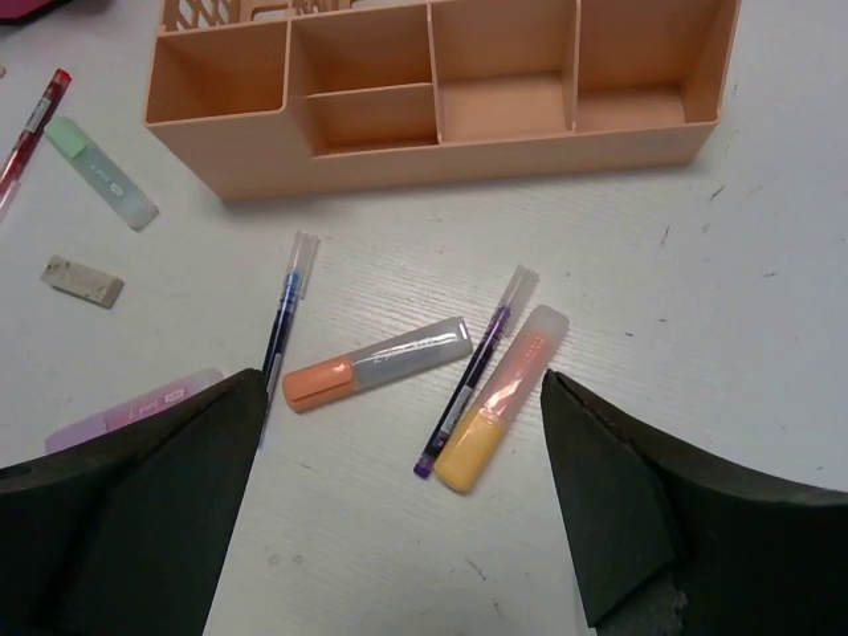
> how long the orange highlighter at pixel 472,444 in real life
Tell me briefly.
around 11.8 cm
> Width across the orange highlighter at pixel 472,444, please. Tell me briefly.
About 2.4 cm, judging by the image.
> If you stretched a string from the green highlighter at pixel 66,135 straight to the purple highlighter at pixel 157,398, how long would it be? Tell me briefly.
Roughly 22.2 cm.
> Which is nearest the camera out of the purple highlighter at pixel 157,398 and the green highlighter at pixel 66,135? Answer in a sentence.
That would be the purple highlighter.
